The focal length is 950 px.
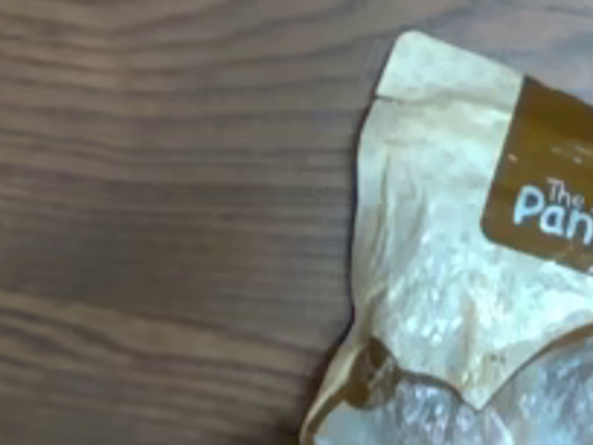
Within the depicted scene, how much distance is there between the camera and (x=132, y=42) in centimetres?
32.1

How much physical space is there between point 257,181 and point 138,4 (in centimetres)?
6.9

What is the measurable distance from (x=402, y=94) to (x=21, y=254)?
0.134m

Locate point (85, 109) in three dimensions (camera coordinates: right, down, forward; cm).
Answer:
(-6.6, -3.7, 32.2)

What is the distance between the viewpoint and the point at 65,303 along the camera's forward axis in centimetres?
32.2

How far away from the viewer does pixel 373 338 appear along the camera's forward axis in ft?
0.942

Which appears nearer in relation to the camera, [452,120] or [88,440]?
[452,120]

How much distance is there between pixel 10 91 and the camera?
0.324 m

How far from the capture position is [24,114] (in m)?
0.323

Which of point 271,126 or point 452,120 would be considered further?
point 271,126

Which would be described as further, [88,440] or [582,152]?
[88,440]

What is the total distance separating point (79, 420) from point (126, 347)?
28mm

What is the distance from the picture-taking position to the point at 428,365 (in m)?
0.280

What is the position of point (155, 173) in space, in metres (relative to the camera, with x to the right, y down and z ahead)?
(-0.044, -0.016, 0.320)

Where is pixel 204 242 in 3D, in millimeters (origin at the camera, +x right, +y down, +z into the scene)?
(-28, 7, 319)

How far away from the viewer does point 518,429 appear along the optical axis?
27.5cm

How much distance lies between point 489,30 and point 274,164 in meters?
0.084

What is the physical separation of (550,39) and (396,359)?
0.120 m

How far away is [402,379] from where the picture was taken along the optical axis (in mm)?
283

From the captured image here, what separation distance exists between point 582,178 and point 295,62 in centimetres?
10.2

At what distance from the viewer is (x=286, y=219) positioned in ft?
1.038
